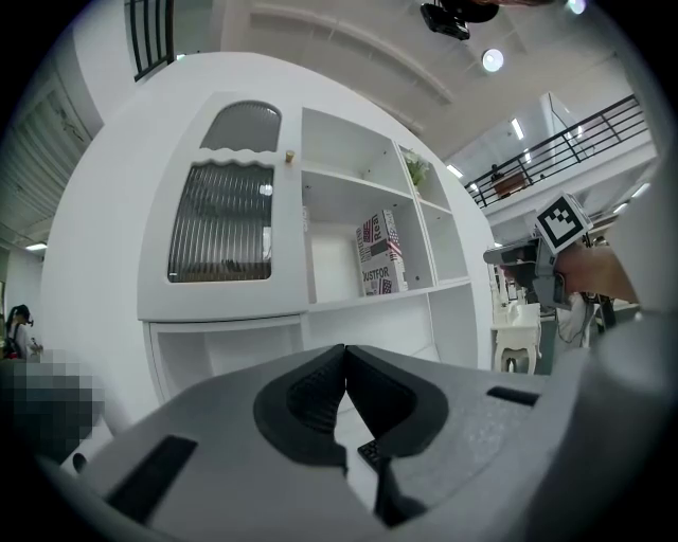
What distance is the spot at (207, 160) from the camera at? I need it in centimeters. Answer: Roughly 23.2 centimeters from the viewpoint.
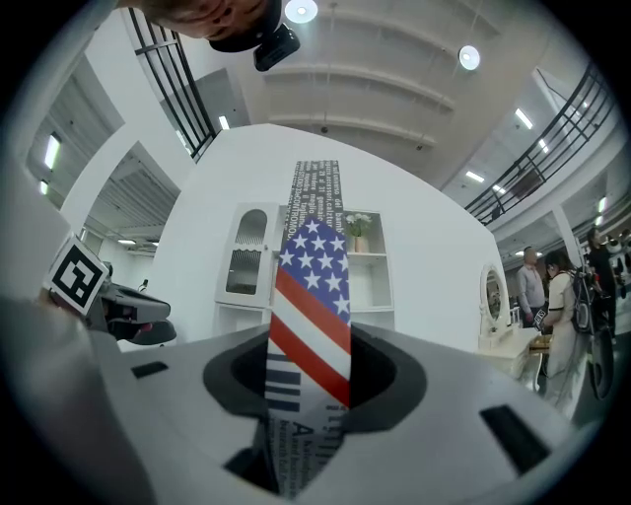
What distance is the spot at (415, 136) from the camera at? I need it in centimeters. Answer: Roughly 313.9 centimeters from the viewpoint.
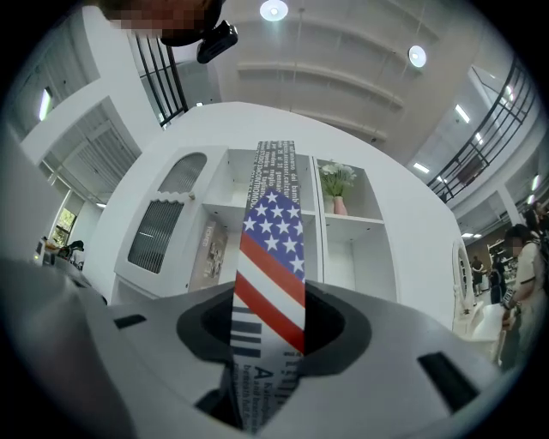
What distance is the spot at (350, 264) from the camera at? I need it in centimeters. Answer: Roughly 56.3 centimeters from the viewpoint.
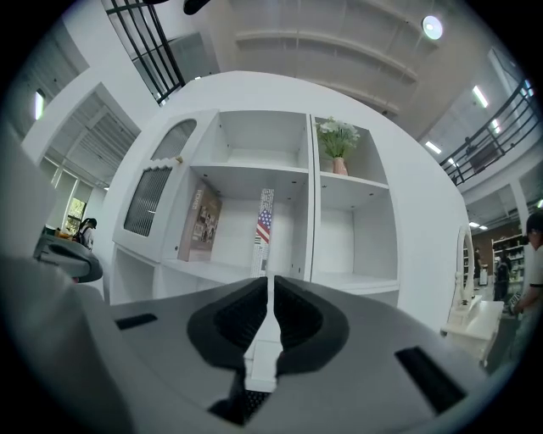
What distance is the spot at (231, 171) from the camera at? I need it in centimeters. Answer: Roughly 38.7 centimeters from the viewpoint.
